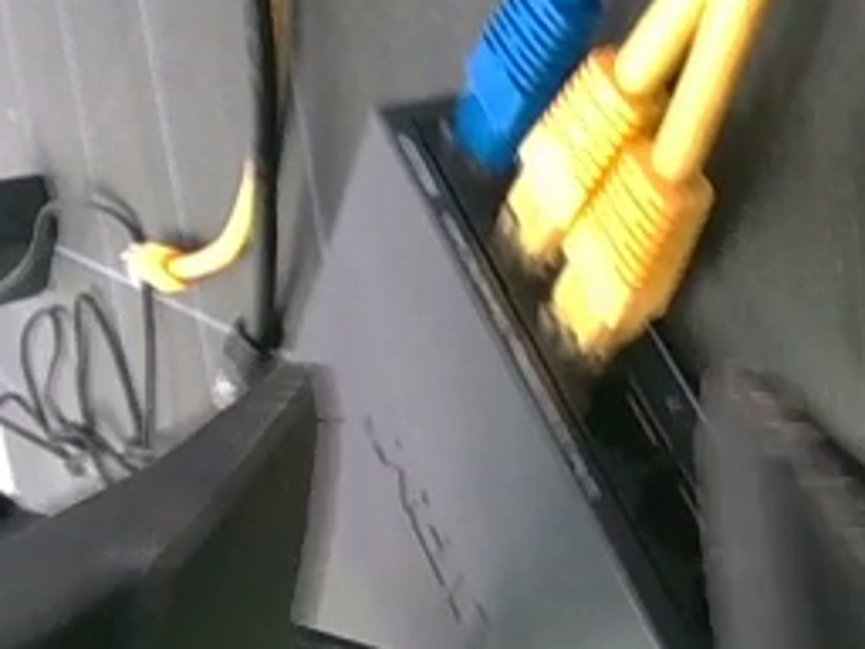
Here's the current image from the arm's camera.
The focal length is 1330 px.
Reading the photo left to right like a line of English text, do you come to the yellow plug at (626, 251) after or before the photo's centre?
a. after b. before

a.

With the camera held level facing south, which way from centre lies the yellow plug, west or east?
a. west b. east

a.

